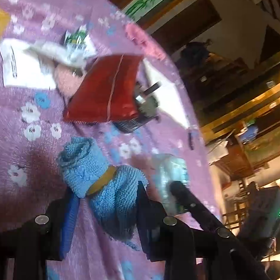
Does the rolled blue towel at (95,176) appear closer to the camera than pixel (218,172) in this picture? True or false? True
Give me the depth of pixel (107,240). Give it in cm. Around 17.2 cm.
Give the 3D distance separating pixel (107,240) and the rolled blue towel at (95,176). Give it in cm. The distance is about 11.1 cm.
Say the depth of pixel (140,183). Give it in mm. That's 115 mm.
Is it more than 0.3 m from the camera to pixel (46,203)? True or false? False
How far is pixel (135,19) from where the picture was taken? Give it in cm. I'd estimate 125.5 cm.
